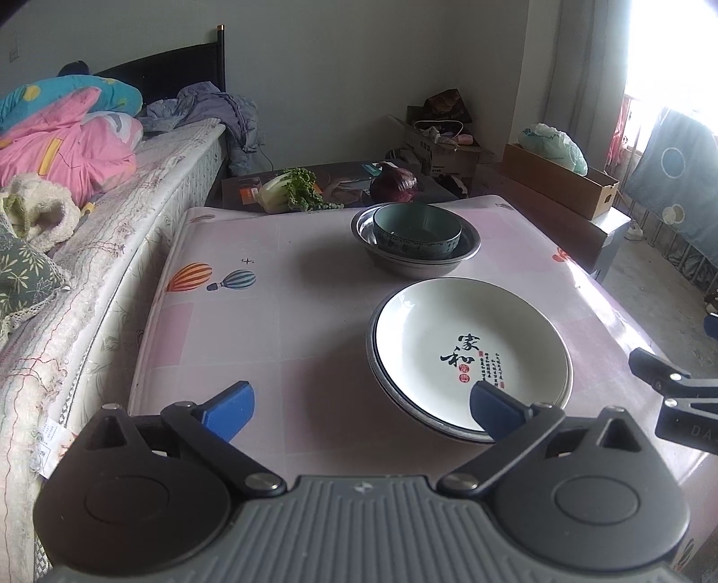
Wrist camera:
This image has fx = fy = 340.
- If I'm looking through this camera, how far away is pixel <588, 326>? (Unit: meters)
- 0.365 meters
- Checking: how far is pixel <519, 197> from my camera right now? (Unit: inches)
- 40.1 inches
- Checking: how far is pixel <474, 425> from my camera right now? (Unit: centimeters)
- 24.1 centimeters
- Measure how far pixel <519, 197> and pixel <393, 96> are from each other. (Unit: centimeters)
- 108.5 centimeters
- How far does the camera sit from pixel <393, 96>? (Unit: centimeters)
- 163.2 centimeters
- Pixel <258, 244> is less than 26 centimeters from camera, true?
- no
